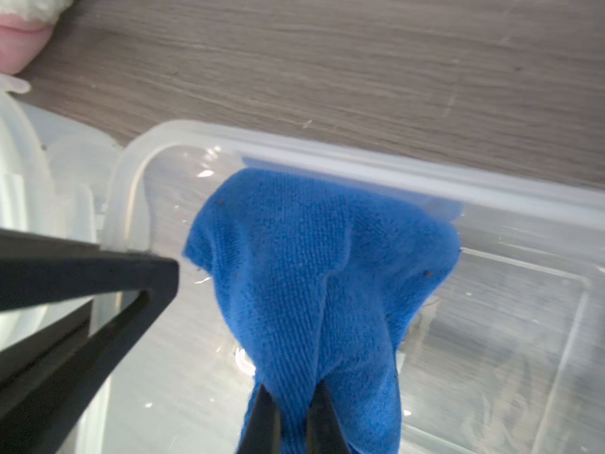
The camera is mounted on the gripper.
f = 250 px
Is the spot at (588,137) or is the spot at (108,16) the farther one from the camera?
the spot at (108,16)

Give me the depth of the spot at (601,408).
5.0 inches

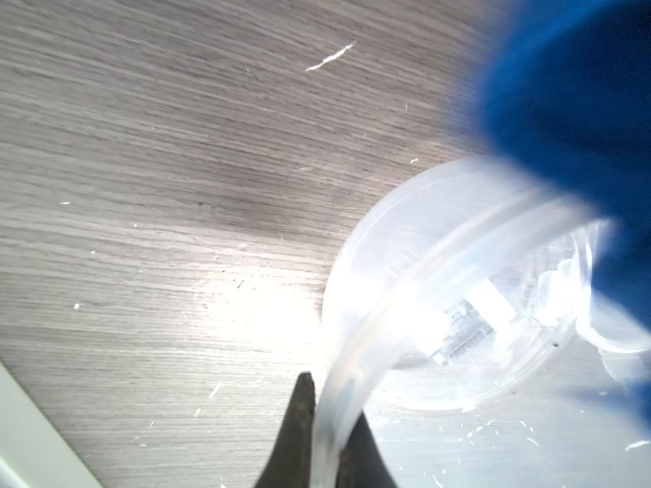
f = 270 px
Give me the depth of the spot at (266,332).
6.0 inches

